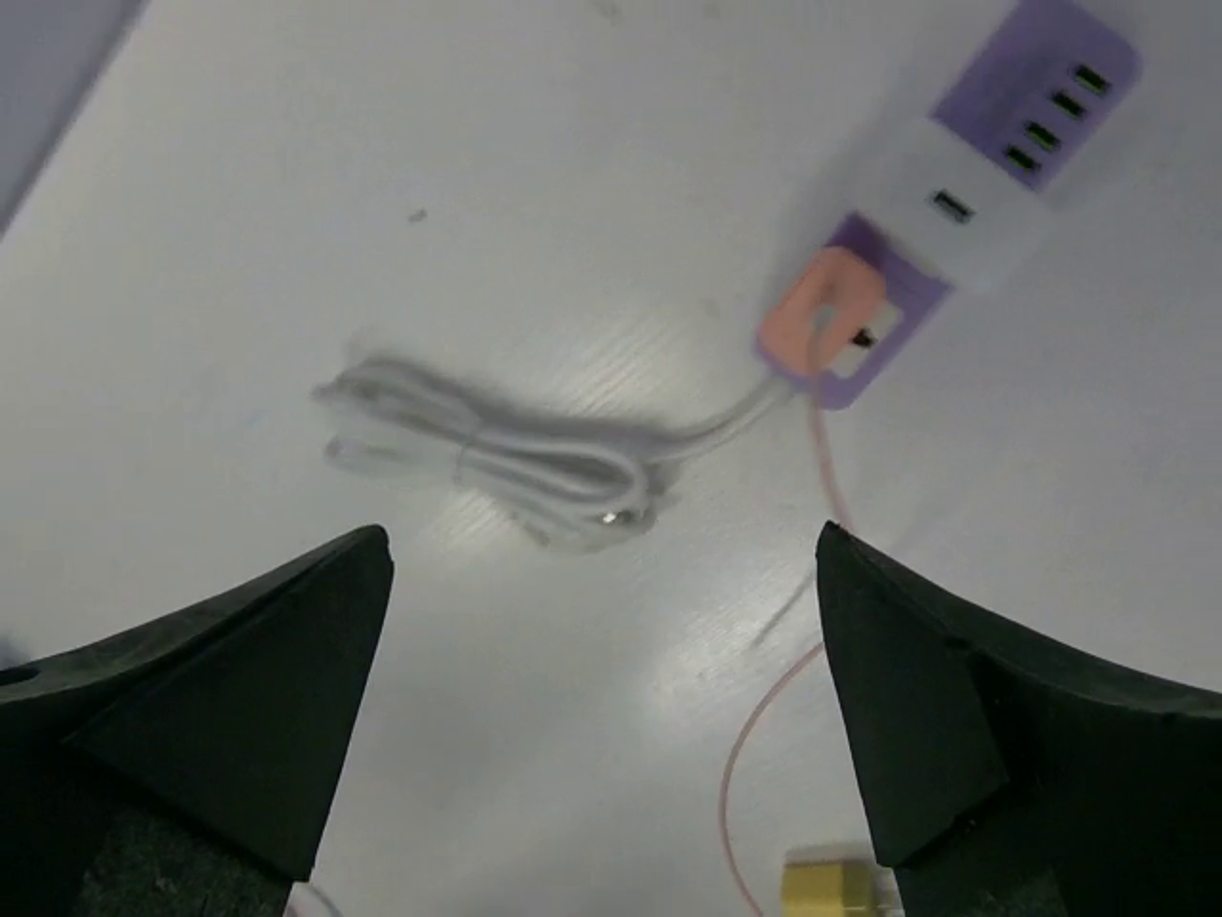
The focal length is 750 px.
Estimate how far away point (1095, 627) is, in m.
0.33
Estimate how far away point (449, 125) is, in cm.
33.3
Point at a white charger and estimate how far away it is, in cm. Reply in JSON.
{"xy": [951, 211], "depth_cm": 21.8}
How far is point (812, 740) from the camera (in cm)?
37.2
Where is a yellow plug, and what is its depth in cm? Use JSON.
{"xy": [816, 889], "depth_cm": 37.3}
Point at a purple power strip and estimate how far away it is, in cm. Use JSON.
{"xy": [1024, 67], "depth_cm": 25.8}
